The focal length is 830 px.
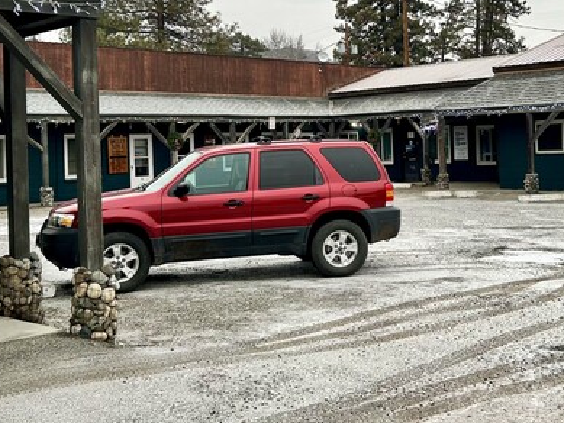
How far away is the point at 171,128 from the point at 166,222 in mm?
19475

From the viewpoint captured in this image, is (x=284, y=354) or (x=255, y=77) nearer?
(x=284, y=354)

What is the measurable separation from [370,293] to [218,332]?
2.31 metres

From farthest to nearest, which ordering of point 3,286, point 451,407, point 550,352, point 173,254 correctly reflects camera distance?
point 173,254 > point 3,286 > point 550,352 > point 451,407

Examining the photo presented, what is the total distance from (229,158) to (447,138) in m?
21.9

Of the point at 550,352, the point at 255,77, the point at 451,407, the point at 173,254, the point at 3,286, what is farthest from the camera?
the point at 255,77

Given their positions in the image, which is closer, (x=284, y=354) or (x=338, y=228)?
(x=284, y=354)

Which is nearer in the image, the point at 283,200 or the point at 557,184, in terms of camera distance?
the point at 283,200

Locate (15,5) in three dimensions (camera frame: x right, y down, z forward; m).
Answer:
(-2.20, -1.72, 6.99)

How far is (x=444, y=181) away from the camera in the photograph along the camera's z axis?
2802 cm

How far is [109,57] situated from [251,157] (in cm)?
2263

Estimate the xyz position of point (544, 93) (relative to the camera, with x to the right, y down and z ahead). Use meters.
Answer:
(8.36, -3.75, 25.54)

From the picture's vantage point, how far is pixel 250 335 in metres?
7.52

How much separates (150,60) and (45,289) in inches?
919

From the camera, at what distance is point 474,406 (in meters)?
5.28

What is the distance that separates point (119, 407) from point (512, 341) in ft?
10.6

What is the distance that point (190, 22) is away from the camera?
49552mm

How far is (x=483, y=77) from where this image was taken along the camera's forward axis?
31.9 metres

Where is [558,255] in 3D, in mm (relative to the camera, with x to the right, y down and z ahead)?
(3980, 641, 11663)

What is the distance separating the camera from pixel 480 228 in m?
16.1

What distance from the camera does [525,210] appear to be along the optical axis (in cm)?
1985

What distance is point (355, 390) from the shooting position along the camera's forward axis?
573 cm

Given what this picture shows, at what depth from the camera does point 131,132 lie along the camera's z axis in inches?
1175
